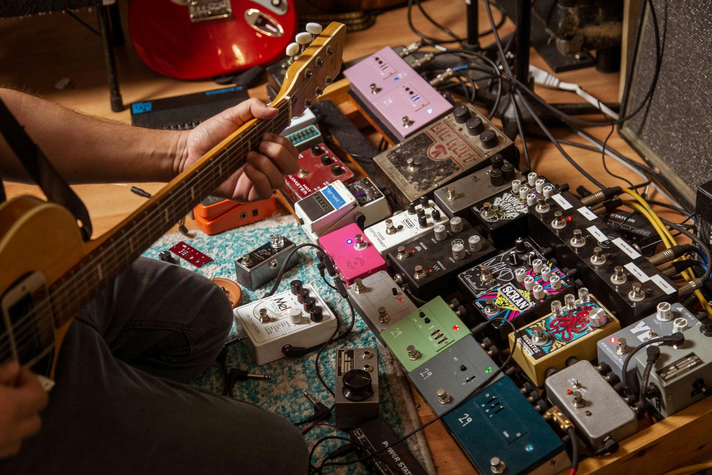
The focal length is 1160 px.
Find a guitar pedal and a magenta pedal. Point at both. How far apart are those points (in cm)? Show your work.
Guitar pedal: pixel (443, 154), depth ≈ 161.5 cm
Magenta pedal: pixel (395, 93), depth ≈ 172.6 cm
Difference in the image plane ≈ 11.6 cm
Depth difference = 172.6 − 161.5 = 11.1 cm
Straight-line distance = √(difference in the image plane² + depth difference²) = √(11.6² + 11.1²) = 16.1 cm
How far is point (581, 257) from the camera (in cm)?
140.6
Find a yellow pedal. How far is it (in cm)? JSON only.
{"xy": [562, 335], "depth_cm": 135.5}
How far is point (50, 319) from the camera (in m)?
1.118
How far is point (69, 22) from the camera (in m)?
2.231
